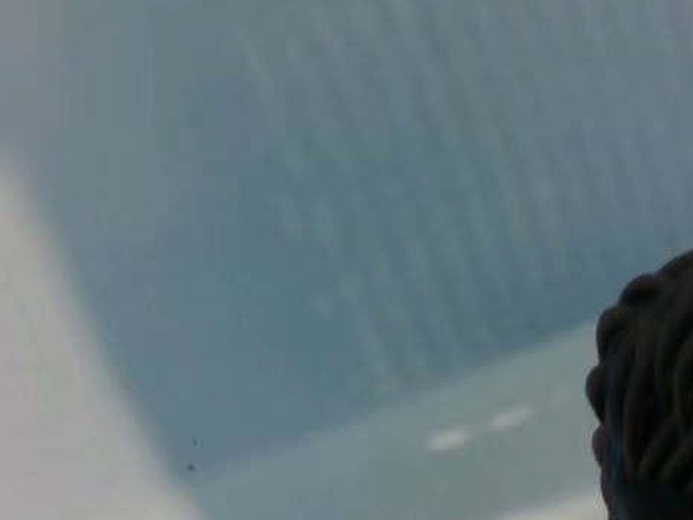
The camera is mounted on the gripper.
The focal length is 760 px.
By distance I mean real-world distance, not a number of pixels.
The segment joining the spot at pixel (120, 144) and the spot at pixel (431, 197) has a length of 0.066 meters.
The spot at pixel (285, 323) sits 0.172 meters from the camera.
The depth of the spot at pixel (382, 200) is 0.167 meters.
